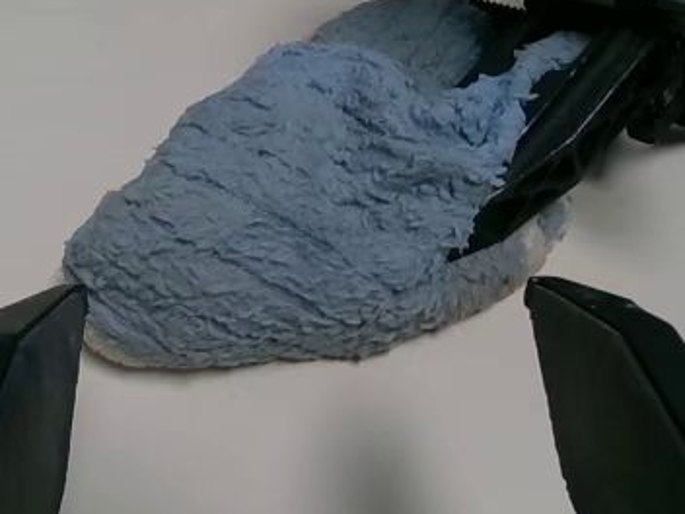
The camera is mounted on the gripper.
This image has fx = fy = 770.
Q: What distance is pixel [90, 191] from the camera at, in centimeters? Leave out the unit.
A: 22.0
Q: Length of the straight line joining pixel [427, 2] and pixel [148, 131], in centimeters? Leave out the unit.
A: 9.2
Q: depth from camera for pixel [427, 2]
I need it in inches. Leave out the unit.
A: 8.8
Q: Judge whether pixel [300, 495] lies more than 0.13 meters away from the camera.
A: Yes
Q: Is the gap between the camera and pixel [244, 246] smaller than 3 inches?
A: No
